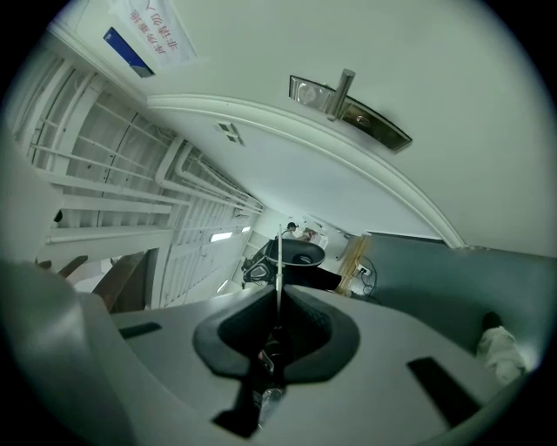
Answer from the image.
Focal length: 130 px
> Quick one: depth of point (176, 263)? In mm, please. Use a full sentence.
Relative to the camera, point (176, 263) sits at a depth of 1882 mm.
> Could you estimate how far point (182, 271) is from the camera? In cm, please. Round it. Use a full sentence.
Point (182, 271) sits 212 cm from the camera.
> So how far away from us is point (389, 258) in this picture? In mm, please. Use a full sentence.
The range from the camera to point (389, 258) is 967 mm.
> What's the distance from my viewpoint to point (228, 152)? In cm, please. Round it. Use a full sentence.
Measured from the camera, point (228, 152) is 101 cm away.
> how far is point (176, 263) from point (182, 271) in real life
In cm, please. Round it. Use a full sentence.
In the real scene, point (182, 271) and point (176, 263) are separated by 34 cm, point to point.
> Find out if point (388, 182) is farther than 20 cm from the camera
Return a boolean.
true
